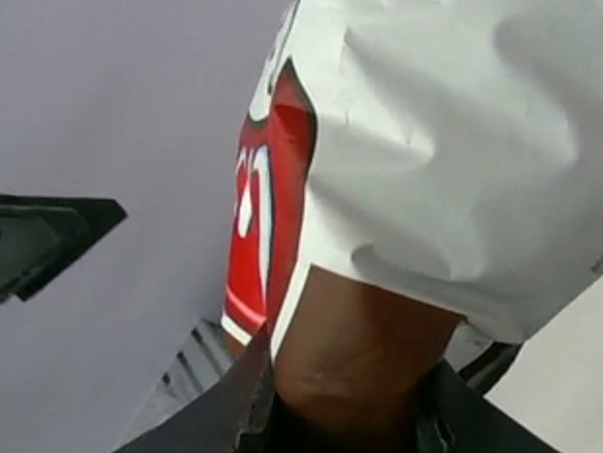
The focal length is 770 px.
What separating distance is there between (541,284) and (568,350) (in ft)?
1.240

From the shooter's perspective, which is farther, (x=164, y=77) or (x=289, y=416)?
(x=164, y=77)

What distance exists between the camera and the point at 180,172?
76.6cm

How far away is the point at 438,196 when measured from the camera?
0.100m

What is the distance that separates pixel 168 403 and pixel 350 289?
0.732 meters

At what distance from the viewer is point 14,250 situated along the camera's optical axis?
0.338 m

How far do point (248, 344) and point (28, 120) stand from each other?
2.047 ft

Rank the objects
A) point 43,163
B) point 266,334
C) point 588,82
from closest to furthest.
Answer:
point 588,82 → point 266,334 → point 43,163

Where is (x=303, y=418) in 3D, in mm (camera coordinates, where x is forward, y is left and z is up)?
(108, 0, -27)

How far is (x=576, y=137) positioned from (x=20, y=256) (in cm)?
28.8

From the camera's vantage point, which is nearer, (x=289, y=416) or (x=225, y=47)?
(x=289, y=416)

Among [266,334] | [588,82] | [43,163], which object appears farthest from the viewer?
[43,163]

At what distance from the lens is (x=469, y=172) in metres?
0.100

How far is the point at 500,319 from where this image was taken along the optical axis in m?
0.108

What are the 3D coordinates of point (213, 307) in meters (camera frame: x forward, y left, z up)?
(0.831, 0.094, -0.087)

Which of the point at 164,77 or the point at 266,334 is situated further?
the point at 164,77

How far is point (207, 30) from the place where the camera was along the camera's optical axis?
0.730 metres

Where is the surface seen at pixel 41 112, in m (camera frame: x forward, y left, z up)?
(0.696, 0.230, 0.101)

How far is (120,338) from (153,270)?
0.080 meters

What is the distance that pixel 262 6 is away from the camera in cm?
74.3

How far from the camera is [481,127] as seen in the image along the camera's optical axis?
9.9 cm

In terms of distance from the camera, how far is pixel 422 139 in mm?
100

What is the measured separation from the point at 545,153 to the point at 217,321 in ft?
2.470
